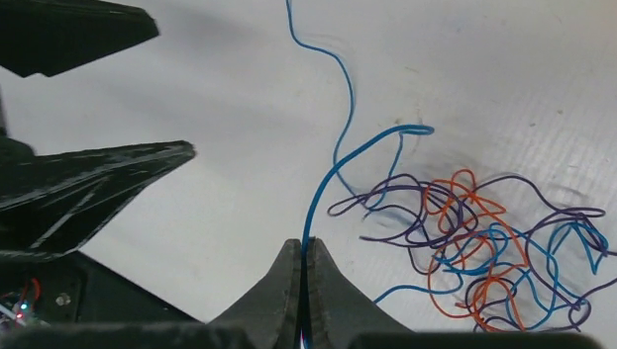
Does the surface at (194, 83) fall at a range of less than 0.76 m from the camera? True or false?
true
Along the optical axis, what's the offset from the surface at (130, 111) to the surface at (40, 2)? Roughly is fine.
-0.21 m
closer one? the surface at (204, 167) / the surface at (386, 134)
the surface at (386, 134)
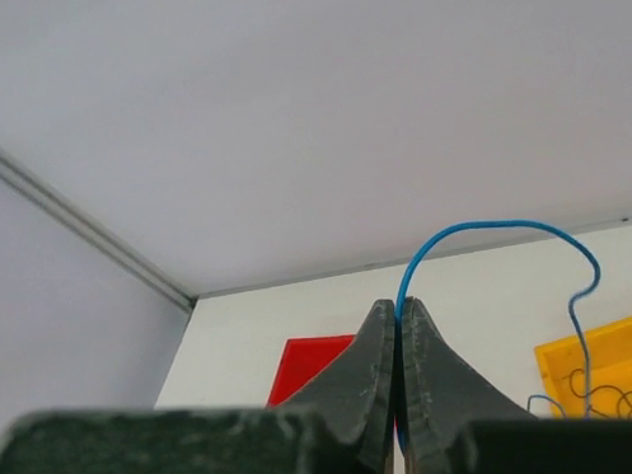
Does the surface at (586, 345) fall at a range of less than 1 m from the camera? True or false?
true
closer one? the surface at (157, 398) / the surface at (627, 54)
the surface at (627, 54)
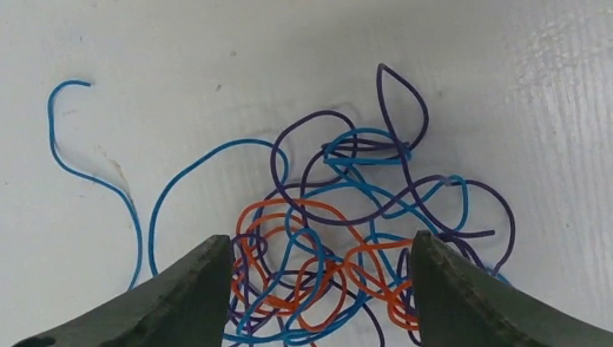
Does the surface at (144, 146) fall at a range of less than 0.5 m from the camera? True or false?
true
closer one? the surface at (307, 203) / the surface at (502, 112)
the surface at (502, 112)
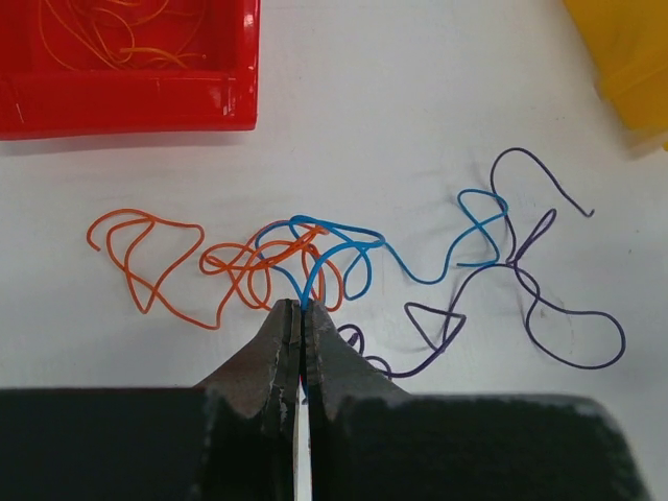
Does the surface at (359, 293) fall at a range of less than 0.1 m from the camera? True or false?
false
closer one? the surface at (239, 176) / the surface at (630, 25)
the surface at (239, 176)
